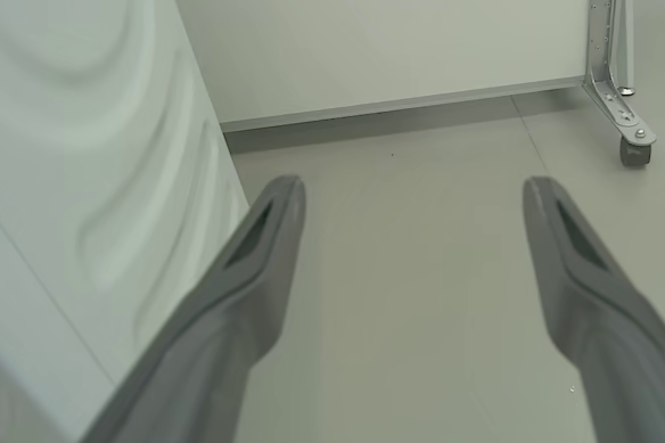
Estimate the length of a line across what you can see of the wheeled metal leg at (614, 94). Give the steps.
Physical size ≈ 26.7 cm
Edges: (588, 6), (635, 166)
Apparent size = √((635 − 588)² + (166 − 6)²) = 167 px
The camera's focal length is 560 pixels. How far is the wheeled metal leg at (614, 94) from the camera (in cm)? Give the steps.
Depth = focal length × physical size / apparent size = 560 × 26.7 / 167 = 89.5 cm
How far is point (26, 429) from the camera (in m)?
0.33
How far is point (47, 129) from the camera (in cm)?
35.7
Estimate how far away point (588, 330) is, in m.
0.08
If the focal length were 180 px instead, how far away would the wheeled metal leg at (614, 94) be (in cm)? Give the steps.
Depth = focal length × physical size / apparent size = 180 × 26.7 / 167 = 28.8 cm
